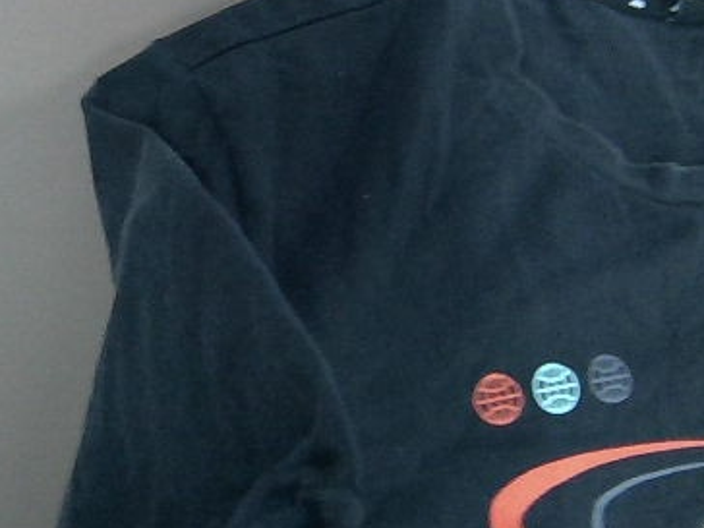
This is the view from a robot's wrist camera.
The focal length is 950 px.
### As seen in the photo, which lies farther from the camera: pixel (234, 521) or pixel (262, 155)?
pixel (262, 155)

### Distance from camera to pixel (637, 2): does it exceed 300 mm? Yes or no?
Yes

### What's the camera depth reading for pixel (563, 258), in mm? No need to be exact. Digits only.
339

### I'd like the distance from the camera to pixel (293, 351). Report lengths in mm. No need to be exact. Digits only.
219

